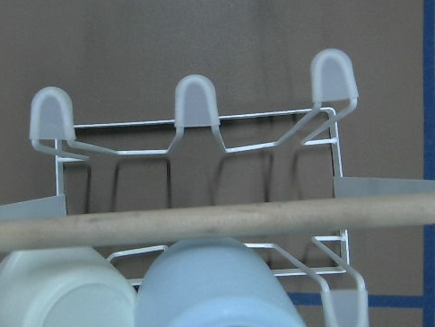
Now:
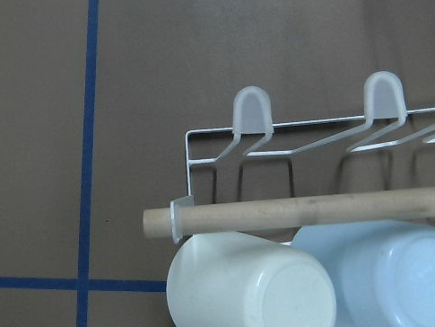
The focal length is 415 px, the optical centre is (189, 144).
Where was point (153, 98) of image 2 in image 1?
[26, 88]
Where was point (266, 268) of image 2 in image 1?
[53, 290]
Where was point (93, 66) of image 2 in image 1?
out of view
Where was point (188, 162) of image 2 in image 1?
[58, 160]
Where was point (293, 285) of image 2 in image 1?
[85, 308]
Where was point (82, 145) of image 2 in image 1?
out of view
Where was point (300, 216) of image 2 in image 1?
[79, 237]
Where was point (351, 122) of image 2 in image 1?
[233, 121]
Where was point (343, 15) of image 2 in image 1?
[230, 6]
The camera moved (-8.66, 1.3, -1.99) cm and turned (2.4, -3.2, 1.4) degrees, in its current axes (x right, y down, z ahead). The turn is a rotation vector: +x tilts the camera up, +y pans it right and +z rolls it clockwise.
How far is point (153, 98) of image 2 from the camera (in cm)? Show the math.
In image 1: (26, 88)
Lens distortion: small
Corrected for the turn = (26, 88) rotated by (-2.4, 3.2, -1.4) degrees = (52, 110)
Parallax in x = 52 - 153 = -101 px
Pixels from centre = 52 - 189 = -137 px
Depth = (focal length · move right - pixels from centre · move ahead) / parallax = (415 · (-8.66) - (-137) · (-1.99)) / (-101) = (-3593.9 - 272.63) / (-101) = -3866.53 / (-101) = 38.3 cm
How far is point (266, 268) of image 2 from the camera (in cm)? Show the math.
In image 1: (53, 290)
Lens distortion: small
Corrected for the turn = (53, 290) rotated by (-2.4, 3.2, -1.4) degrees = (80, 310)
Parallax in x = 80 - 266 = -186 px
Pixels from centre = 80 - 189 = -109 px
Depth = (focal length · move right - pixels from centre · move ahead) / parallax = (415 · (-8.66) - (-109) · (-1.99)) / (-186) = (-3593.9 - 216.91) / (-186) = -3810.81 / (-186) = 20.5 cm
